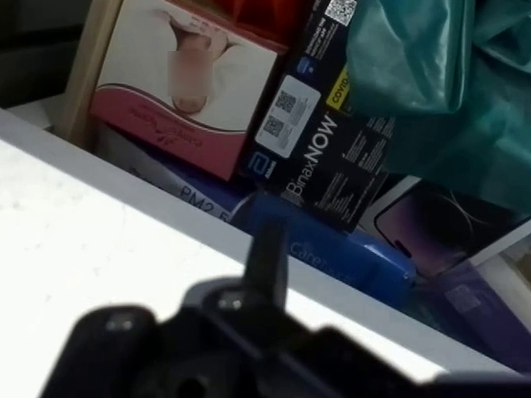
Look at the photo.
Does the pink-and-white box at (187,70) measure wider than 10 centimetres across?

Yes.

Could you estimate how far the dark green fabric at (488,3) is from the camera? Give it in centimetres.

43.8

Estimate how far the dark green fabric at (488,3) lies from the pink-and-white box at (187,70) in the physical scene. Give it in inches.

9.6

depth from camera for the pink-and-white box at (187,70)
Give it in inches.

20.0

